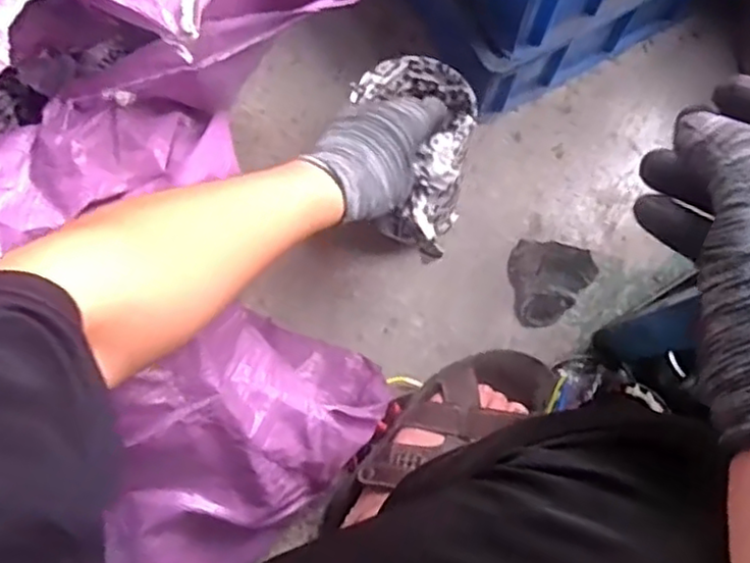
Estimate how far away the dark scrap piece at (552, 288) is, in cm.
80.4
